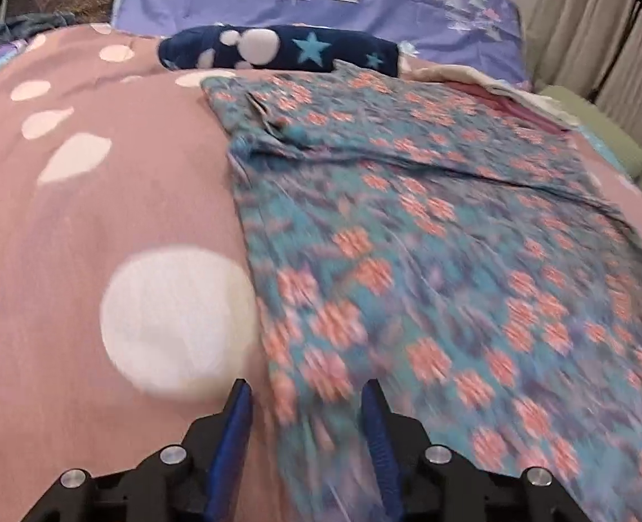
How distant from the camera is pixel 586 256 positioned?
0.724ft

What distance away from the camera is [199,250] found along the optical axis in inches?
5.94

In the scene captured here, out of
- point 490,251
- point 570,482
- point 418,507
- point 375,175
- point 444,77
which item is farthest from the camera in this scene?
point 444,77

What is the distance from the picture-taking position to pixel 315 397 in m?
0.111

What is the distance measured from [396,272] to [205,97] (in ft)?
0.826

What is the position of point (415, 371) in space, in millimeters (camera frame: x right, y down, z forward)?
(37, 42, 125)

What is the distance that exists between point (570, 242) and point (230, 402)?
26.9 cm

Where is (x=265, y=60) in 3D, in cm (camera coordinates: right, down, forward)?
(-7.8, -30.0, 44.8)

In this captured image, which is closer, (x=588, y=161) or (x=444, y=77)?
(x=588, y=161)

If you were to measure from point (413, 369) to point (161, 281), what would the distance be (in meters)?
0.108

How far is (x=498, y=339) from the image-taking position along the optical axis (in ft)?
0.478

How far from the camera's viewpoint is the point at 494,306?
6.27 inches

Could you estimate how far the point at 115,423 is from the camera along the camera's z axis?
0.092 meters

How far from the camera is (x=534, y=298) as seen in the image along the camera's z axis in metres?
0.171

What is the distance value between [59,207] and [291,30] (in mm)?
434

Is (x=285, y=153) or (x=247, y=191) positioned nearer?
(x=247, y=191)

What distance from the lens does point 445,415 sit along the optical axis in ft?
0.374

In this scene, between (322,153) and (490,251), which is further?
(322,153)

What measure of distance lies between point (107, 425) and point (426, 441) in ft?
0.336

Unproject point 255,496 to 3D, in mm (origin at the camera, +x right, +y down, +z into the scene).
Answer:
(-20, 71, 86)

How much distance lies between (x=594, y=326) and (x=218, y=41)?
558mm

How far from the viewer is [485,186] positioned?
0.807 ft

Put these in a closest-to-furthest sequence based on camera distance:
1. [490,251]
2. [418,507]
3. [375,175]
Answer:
[418,507]
[490,251]
[375,175]
